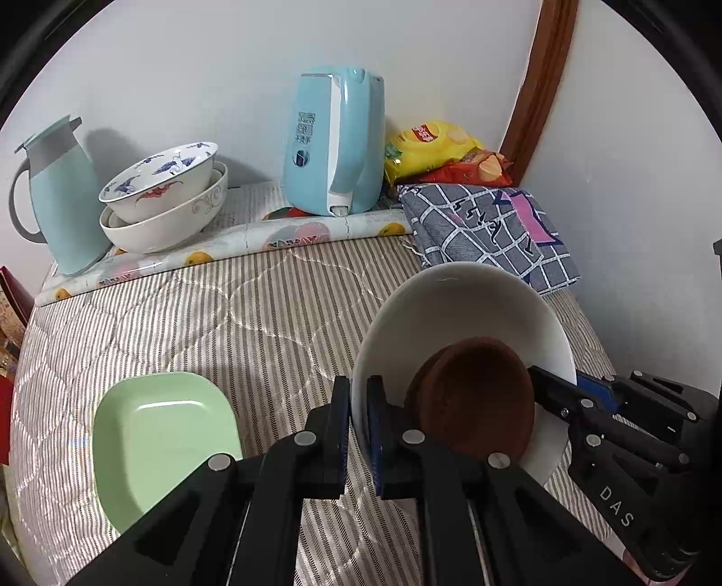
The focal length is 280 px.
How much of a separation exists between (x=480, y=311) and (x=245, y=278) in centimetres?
25.0

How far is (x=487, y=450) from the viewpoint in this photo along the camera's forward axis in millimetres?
112

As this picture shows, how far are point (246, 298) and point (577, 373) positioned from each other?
29.5 cm

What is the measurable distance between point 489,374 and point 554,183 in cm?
56.4

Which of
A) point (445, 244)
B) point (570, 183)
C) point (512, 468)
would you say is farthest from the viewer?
point (570, 183)

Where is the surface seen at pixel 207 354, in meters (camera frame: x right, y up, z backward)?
(-0.142, -0.040, -0.236)

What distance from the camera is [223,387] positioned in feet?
0.721

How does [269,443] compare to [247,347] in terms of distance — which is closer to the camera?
[269,443]

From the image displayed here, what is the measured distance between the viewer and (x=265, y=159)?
40.1 cm

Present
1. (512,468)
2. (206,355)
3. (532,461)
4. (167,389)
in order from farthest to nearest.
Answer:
1. (206,355)
2. (167,389)
3. (532,461)
4. (512,468)

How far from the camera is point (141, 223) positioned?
8.58 inches

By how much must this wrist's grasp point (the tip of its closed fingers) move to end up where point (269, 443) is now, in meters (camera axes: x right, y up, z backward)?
(-0.071, -0.071, -0.070)

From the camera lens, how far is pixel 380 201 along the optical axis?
400mm

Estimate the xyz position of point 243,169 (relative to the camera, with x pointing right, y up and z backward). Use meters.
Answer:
(-0.193, 0.246, -0.400)

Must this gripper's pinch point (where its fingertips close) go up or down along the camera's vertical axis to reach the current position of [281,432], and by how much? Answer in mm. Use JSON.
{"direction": "down", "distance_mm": 63}

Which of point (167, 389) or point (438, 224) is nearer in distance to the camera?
point (167, 389)

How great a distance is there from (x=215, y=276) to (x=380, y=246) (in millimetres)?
208

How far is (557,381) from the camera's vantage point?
11.3 centimetres

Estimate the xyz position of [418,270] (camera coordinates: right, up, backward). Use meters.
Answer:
(0.077, 0.053, -0.336)

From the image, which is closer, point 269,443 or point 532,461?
point 532,461

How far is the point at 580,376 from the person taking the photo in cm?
11.3

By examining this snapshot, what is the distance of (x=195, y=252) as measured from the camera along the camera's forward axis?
0.925ft

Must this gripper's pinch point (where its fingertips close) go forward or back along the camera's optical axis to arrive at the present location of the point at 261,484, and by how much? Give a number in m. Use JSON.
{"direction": "back", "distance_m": 0.074}

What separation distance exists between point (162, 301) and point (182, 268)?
5.1 cm

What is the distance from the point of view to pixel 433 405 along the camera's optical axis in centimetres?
11.0

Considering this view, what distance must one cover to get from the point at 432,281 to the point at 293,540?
114 millimetres

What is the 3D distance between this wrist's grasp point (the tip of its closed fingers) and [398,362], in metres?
0.023
